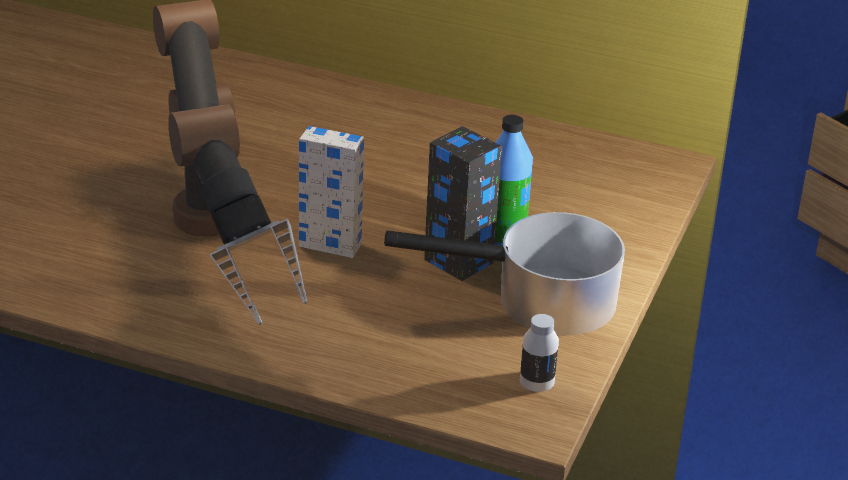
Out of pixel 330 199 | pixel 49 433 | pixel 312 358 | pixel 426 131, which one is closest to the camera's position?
pixel 312 358

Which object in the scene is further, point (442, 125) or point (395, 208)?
point (442, 125)

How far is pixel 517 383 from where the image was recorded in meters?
2.396

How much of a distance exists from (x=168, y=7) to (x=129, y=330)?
47.0cm

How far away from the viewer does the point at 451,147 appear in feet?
8.225

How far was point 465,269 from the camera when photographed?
2.580 m

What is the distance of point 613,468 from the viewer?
332.6cm

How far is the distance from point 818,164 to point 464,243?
1579mm

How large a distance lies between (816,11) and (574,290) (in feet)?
9.673

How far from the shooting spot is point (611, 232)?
2.542 metres

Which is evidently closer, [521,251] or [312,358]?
[312,358]

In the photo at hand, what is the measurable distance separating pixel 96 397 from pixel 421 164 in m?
1.066

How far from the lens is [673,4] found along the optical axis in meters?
2.796

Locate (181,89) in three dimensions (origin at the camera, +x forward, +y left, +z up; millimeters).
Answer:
(2463, 333, 207)

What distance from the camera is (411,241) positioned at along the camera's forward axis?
8.080 feet

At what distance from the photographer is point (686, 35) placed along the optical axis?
9.237ft

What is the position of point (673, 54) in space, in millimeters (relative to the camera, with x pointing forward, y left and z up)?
(2841, -395, 294)

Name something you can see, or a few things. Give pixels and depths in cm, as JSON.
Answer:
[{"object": "pot", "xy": [550, 256], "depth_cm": 261.1}]
